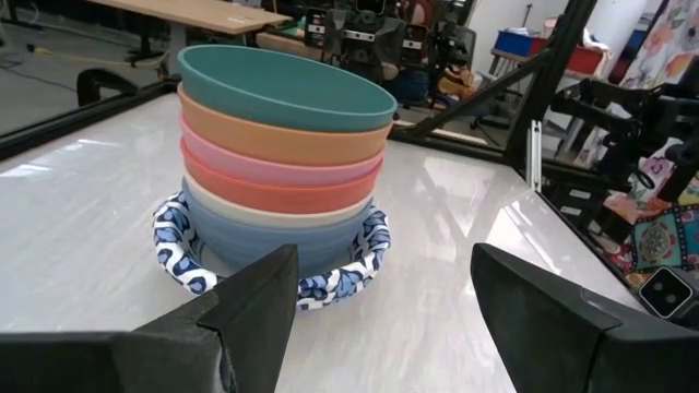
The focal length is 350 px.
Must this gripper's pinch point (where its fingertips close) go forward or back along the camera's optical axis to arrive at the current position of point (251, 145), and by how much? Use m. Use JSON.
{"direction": "forward", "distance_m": 0.084}

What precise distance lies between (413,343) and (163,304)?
0.189 meters

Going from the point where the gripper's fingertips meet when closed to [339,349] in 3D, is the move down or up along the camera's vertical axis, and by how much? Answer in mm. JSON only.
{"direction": "down", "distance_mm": 90}

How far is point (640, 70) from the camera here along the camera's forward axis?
2575mm

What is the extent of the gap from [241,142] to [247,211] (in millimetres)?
41

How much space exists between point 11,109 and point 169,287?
2971 mm

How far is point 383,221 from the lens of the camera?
306 mm

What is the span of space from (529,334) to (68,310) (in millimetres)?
272

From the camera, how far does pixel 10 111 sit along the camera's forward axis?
2.245 metres

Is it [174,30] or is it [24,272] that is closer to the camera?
[24,272]

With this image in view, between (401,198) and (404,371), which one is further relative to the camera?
(401,198)

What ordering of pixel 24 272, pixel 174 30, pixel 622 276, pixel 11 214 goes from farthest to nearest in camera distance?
pixel 174 30 → pixel 622 276 → pixel 11 214 → pixel 24 272

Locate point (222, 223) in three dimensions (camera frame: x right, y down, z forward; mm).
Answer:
(-81, 15, 218)

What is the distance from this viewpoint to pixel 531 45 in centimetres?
343.7

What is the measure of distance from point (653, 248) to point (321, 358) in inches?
106.39

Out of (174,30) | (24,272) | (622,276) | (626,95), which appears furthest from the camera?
(174,30)

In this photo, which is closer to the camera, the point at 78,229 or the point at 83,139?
the point at 78,229

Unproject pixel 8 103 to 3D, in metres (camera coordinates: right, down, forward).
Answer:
(-2.314, -0.645, 2.352)

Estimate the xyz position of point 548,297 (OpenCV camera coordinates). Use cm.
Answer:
(3.9, 2.0, 7.0)

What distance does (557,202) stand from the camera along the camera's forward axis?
0.770 m

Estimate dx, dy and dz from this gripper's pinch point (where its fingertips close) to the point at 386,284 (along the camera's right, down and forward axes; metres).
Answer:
(0.021, 0.062, 0.229)

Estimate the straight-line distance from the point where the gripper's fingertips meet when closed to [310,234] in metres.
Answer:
0.121

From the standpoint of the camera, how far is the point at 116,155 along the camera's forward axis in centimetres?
43.9

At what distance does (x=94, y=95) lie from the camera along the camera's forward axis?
23.17 inches

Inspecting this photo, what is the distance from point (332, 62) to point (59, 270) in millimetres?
428

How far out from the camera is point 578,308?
65 mm

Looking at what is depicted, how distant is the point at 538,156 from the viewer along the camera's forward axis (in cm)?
68.3
